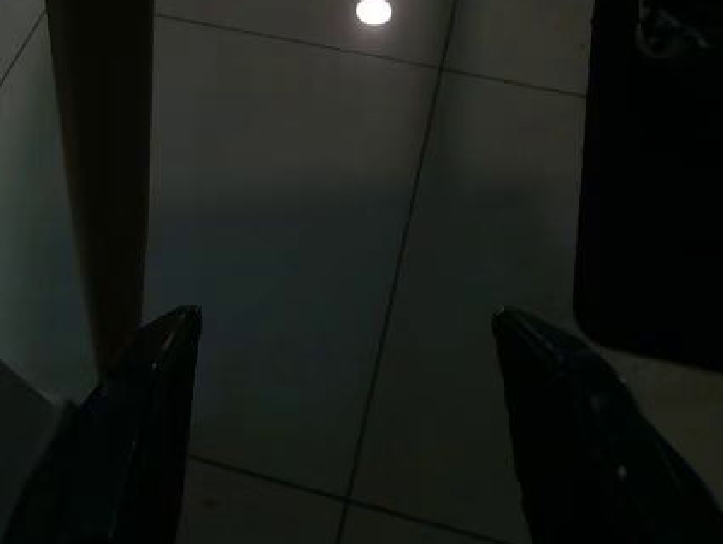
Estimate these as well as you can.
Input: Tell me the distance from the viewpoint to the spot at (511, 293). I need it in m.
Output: 0.805 metres
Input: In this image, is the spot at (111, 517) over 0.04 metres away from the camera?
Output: yes
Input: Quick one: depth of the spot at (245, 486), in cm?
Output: 67.7 centimetres
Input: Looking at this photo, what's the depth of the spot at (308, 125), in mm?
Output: 883 millimetres
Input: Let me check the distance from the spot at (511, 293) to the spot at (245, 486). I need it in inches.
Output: 14.4 inches
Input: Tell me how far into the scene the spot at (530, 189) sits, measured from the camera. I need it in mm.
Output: 866 millimetres
